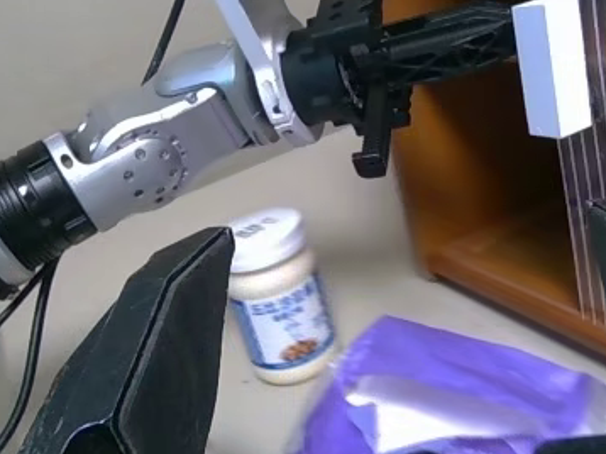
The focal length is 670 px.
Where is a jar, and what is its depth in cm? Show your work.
Location: (275, 287)
Edge pixels: (255, 214), (298, 381)
Size in the image = sqrt((298 - 255)^2 + (381 - 214)^2) = 172 px
True size ≈ 10.0 cm
Distance = focal length * true size / size in the image = 670 * 10.0 / 172 = 39.0 cm
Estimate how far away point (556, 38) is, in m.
0.269
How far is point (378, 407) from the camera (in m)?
0.288
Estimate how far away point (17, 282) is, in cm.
30.0
